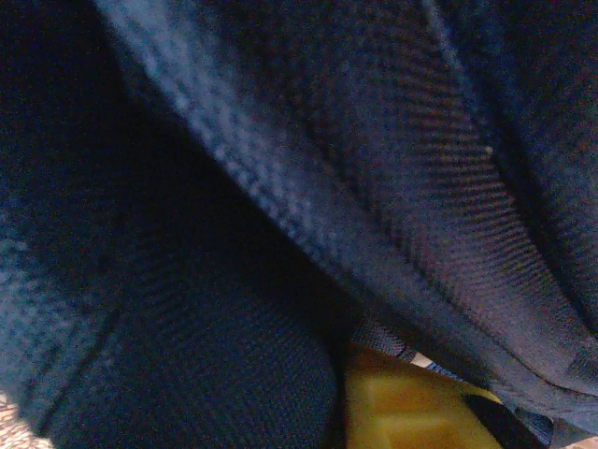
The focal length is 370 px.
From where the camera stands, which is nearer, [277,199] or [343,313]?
[277,199]

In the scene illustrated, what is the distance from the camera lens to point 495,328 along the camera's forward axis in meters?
0.079

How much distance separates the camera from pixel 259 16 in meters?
0.044

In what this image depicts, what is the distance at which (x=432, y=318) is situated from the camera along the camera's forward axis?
0.074 metres

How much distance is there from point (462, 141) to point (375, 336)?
0.049 m

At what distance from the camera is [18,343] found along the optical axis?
44 mm

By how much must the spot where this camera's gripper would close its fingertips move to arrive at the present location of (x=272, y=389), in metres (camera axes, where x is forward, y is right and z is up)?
(-0.032, -0.007, 0.006)

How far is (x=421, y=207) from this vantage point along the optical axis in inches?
2.43

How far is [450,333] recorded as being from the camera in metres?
0.077

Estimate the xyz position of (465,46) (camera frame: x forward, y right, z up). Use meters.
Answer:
(0.054, 0.024, 0.027)

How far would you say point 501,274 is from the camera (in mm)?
73

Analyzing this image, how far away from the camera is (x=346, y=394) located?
0.240 feet

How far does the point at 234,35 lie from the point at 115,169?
23 millimetres

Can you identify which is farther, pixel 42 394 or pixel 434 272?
pixel 434 272

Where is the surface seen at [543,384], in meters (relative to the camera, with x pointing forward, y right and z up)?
(0.093, 0.062, -0.041)

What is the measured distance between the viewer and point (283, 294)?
67 millimetres

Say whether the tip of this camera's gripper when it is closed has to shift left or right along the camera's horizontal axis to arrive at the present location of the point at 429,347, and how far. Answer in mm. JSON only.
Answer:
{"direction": "right", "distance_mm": 26}

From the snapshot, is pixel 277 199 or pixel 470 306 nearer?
pixel 277 199

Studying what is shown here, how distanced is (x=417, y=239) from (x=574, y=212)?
0.030 m

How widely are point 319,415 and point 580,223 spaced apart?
60 millimetres

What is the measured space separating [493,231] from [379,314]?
2.7 cm

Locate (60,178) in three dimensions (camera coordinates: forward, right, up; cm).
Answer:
(4.3, -2.9, 0.6)

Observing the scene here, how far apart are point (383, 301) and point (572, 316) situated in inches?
2.00

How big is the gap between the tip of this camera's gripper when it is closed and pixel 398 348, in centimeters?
2.3
